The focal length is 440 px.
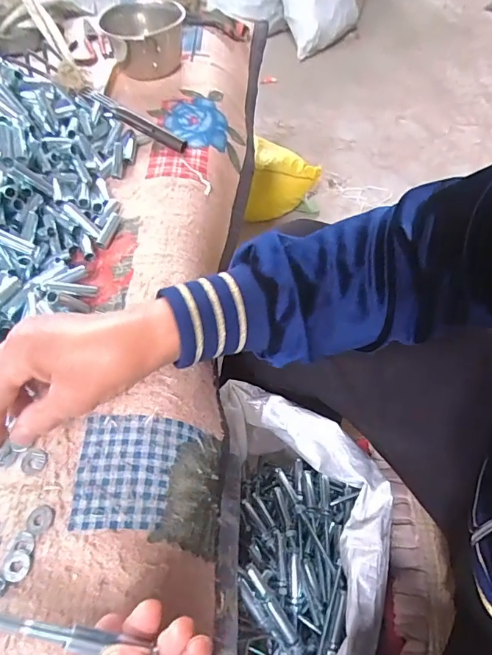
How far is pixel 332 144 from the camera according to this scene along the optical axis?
1.554 m

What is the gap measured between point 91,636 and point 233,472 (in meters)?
0.258

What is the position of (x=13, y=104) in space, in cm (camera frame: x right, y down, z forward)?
(-25.3, -24.1, 51.2)

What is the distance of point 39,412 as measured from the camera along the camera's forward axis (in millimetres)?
290

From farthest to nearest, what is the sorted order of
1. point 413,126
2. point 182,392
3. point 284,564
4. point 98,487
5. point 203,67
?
point 413,126, point 203,67, point 284,564, point 182,392, point 98,487

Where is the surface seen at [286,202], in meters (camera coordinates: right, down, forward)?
(0.113, -0.343, 1.256)

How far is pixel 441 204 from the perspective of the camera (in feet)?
0.949

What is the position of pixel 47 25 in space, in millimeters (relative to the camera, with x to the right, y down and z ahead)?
(-287, -434, 687)

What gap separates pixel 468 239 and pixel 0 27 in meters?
0.789

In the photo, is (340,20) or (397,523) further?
(340,20)

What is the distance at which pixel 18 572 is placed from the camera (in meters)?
0.278

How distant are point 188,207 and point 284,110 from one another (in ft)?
4.578

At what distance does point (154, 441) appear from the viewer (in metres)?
0.326

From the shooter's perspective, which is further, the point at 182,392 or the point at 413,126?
the point at 413,126

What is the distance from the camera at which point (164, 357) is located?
0.283 m

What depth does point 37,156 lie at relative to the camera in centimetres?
49.3

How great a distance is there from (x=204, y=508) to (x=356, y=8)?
2.365 m

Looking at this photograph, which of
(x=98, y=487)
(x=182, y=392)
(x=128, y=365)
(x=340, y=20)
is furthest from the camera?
(x=340, y=20)

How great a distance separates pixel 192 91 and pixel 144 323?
19.33 inches

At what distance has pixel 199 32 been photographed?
2.462ft

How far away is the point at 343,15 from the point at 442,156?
2.857 feet

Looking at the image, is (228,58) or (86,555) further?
(228,58)

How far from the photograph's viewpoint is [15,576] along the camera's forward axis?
27.6 centimetres
